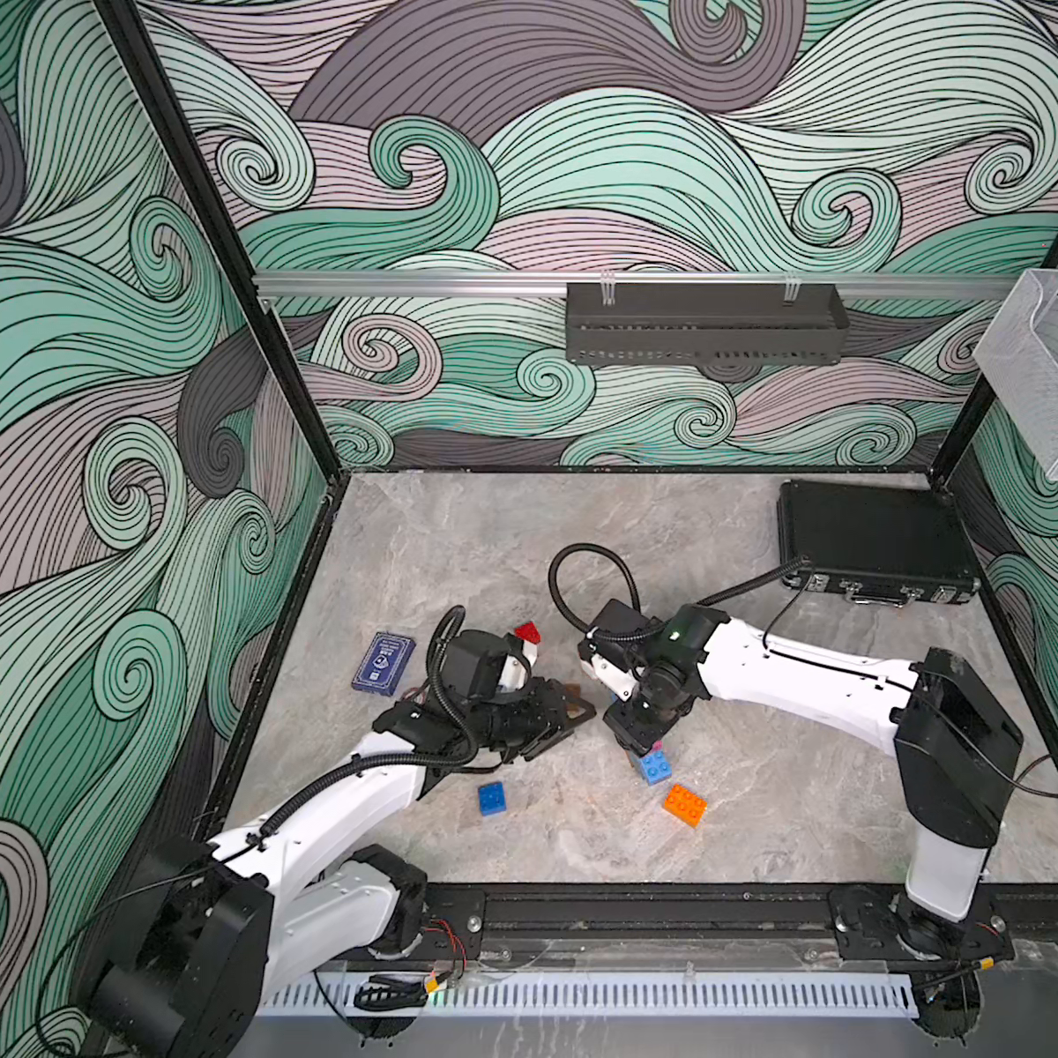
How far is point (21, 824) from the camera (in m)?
0.620
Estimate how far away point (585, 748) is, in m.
0.892
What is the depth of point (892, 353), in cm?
108.8
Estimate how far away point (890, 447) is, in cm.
124.9
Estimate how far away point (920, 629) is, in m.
1.015
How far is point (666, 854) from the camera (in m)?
0.807
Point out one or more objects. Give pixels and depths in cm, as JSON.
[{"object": "blue small lego brick", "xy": [493, 800], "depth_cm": 83.5}, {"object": "black base rail", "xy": [548, 919], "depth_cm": 77.1}, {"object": "white slotted cable duct", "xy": [803, 990], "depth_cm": 71.5}, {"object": "blue card tag", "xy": [381, 669], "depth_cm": 94.5}, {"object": "orange lego brick", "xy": [680, 801], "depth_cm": 83.2}]
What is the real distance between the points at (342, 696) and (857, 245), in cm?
100.6
